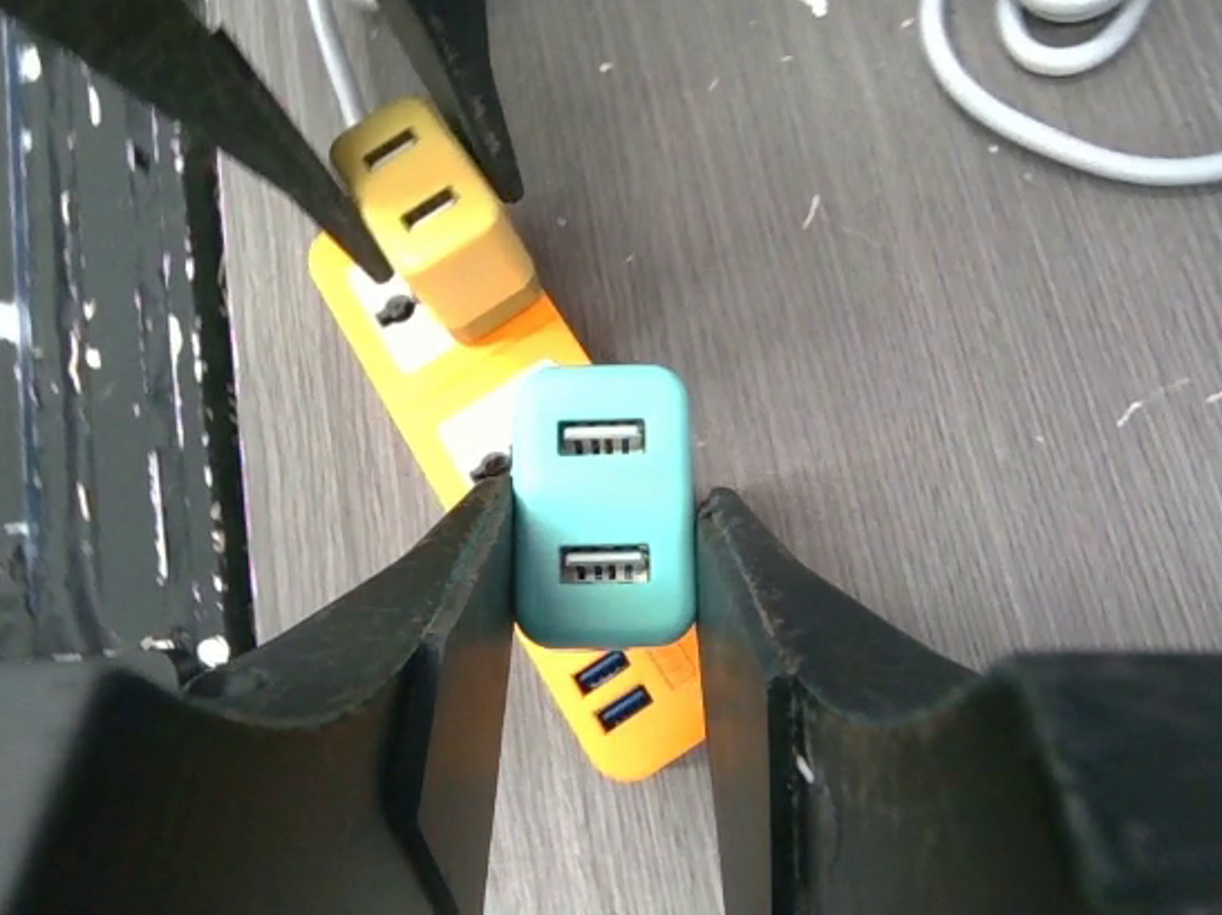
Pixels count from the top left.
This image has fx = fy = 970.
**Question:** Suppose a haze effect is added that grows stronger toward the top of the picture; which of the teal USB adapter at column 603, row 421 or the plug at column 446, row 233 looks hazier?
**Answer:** the plug

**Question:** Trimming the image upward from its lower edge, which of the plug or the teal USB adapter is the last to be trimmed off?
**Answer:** the plug

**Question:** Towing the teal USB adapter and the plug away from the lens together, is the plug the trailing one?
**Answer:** no

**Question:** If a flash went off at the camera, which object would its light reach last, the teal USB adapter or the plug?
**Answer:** the plug

